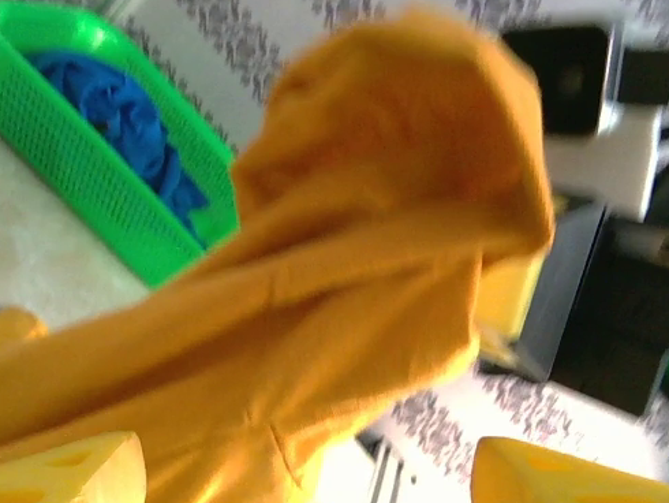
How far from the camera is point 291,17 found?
0.706 m

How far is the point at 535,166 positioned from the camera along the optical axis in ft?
0.451

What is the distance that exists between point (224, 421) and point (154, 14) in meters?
0.759

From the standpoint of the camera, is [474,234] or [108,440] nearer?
[108,440]

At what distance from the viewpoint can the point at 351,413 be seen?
0.133m

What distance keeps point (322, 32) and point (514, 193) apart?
2.041 feet

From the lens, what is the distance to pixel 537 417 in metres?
0.726

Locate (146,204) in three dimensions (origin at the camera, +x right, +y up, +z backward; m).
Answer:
(-0.182, 0.045, -0.511)

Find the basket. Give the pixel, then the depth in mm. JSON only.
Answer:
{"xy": [94, 166], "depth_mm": 511}

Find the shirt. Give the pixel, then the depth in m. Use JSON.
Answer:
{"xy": [381, 208], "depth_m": 0.148}

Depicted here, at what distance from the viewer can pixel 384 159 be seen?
0.154 metres

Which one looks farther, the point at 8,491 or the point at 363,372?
the point at 363,372

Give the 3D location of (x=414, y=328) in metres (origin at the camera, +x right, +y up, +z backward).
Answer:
(0.020, -0.019, -0.135)

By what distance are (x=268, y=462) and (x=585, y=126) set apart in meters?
0.157

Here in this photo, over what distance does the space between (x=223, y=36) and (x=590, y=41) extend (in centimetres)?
63.6

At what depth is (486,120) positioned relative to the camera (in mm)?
139

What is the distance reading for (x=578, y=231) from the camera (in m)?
0.165

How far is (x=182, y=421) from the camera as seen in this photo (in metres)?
0.129
